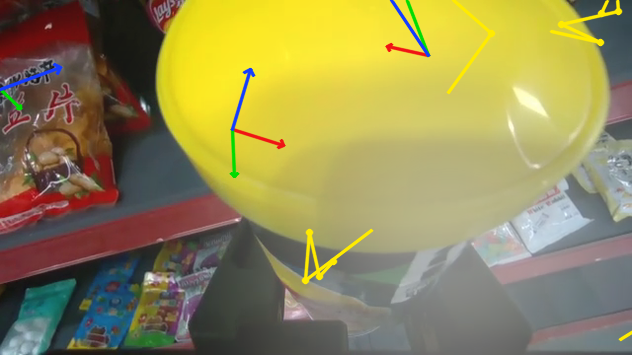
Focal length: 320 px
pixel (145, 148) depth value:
426 mm
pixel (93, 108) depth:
397 mm
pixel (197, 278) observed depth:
707 mm
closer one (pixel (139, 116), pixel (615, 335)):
pixel (139, 116)
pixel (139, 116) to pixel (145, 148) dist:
70 mm
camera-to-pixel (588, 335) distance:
901 mm
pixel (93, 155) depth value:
379 mm
